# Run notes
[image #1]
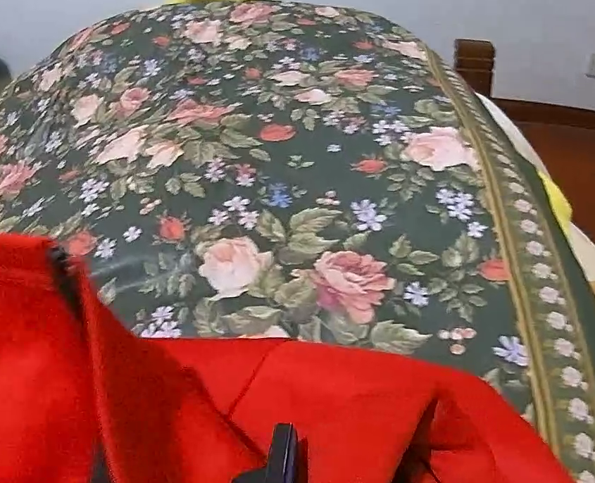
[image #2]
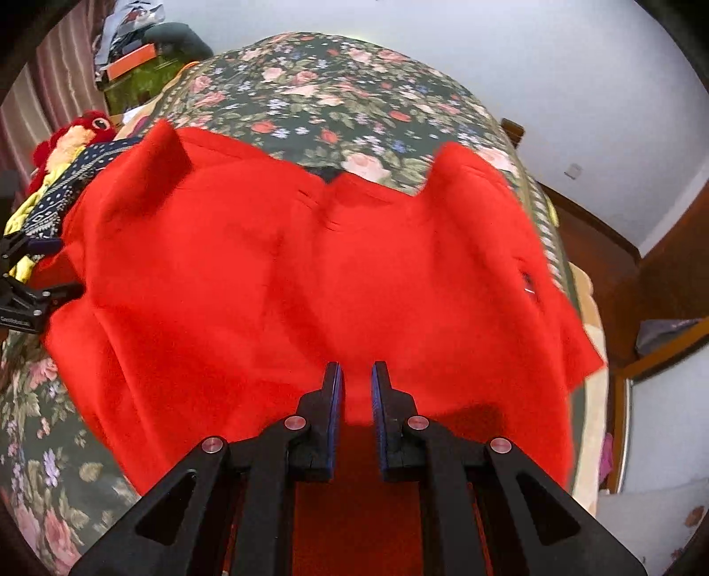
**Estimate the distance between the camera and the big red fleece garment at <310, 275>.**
about 13.3cm

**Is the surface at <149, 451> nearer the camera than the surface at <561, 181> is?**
yep

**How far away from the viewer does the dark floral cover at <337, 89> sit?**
about 27.2cm

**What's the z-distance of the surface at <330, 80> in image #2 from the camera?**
about 32.0cm

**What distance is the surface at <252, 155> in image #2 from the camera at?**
about 17.6cm

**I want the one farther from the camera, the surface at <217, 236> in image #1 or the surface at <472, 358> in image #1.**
the surface at <217, 236> in image #1

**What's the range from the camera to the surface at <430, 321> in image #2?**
about 12.6cm

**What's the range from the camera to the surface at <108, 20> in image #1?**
about 57.1cm

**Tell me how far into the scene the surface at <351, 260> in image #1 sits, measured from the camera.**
about 26.6cm

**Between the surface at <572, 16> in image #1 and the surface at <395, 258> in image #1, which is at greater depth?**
the surface at <572, 16> in image #1

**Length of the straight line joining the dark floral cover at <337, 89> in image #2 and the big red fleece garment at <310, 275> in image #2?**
about 29.2cm

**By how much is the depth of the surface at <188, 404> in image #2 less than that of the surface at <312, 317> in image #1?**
14.0cm

